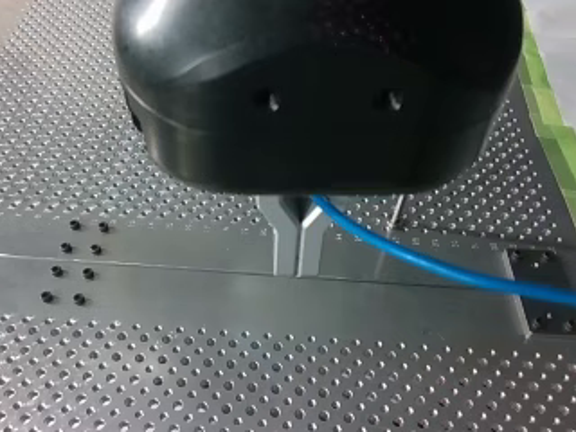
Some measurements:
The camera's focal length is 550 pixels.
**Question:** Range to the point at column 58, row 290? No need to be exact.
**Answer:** Roughly 51 cm

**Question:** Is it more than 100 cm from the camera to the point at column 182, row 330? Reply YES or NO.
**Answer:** NO

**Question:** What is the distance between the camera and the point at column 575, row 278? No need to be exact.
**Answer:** Roughly 56 cm

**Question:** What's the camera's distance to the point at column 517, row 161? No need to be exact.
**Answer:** Roughly 68 cm

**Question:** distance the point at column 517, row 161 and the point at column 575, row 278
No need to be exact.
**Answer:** Roughly 17 cm

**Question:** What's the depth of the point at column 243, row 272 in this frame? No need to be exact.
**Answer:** Roughly 54 cm

